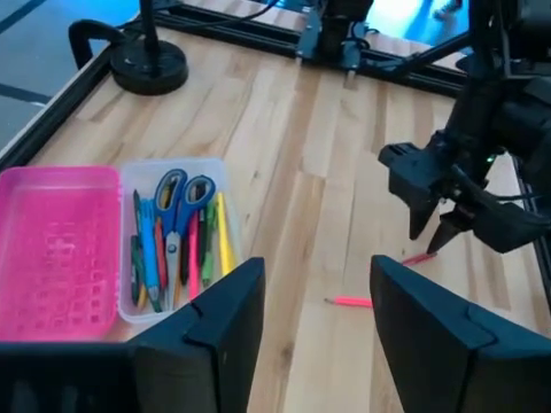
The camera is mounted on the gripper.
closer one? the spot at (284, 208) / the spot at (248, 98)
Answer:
The spot at (284, 208).
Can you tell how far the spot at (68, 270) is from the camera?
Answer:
42.3 centimeters.
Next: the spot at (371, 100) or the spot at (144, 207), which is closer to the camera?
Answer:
The spot at (144, 207).
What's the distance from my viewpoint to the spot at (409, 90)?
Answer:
73.6 centimeters.
